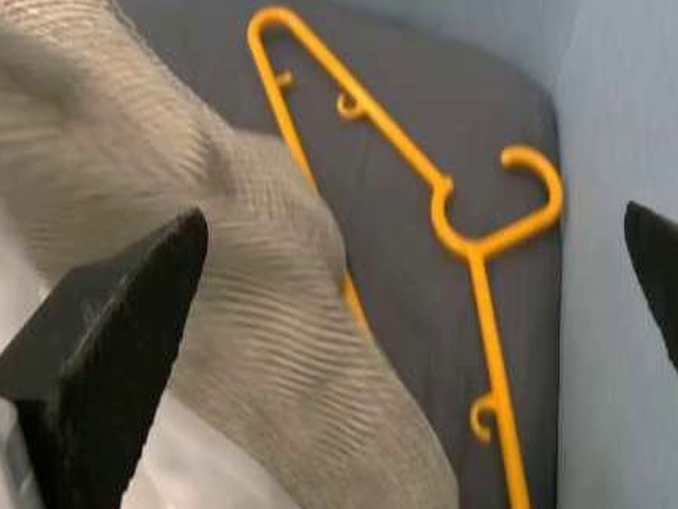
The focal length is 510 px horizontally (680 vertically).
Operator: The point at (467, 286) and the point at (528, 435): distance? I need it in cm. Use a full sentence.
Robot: A straight line from the point at (467, 286) to the point at (528, 435) would be 9.0cm long.
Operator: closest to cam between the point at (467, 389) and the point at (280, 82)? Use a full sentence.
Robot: Of the two, the point at (467, 389) and the point at (280, 82), the one nearest the camera is the point at (467, 389).
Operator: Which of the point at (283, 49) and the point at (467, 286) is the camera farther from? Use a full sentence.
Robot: Of the point at (283, 49) and the point at (467, 286), the camera is farther from the point at (283, 49).
